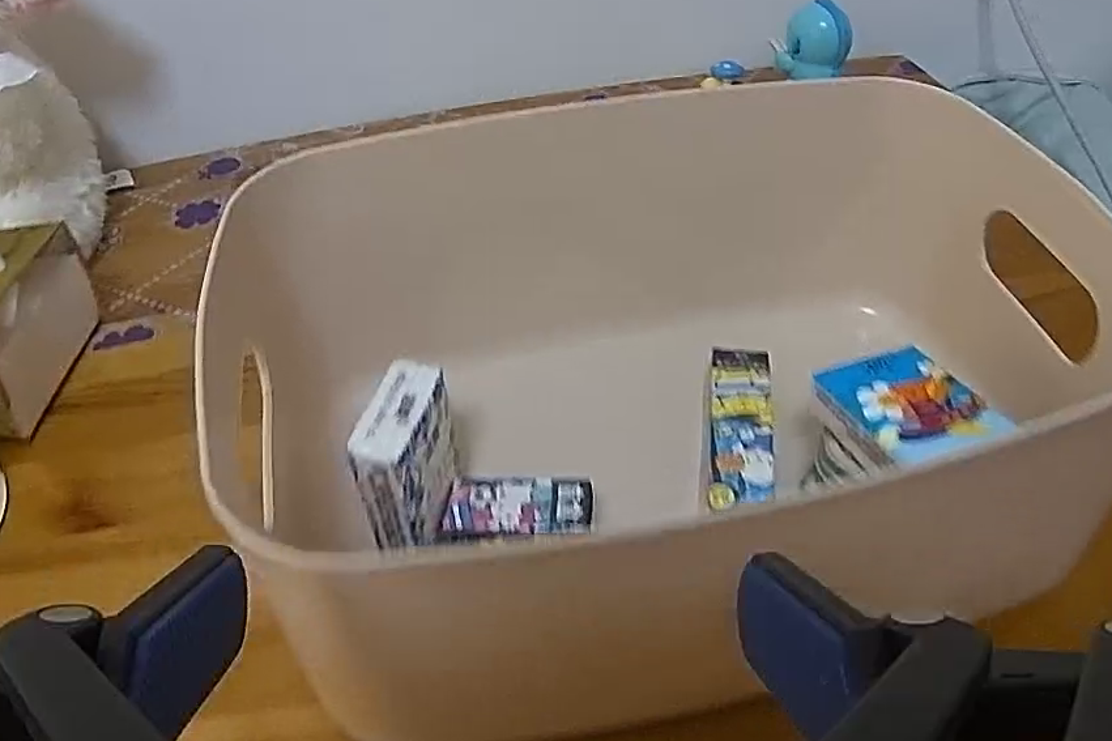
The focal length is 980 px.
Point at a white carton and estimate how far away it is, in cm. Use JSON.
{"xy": [399, 452], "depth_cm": 30.1}
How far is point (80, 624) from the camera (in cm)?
10.2
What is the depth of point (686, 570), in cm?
21.1
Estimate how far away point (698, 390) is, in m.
0.405
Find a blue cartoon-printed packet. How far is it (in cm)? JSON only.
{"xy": [911, 400], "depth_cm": 30.1}
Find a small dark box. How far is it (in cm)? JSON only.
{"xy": [516, 509], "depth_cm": 32.1}
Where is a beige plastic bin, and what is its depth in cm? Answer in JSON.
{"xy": [701, 616], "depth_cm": 22.8}
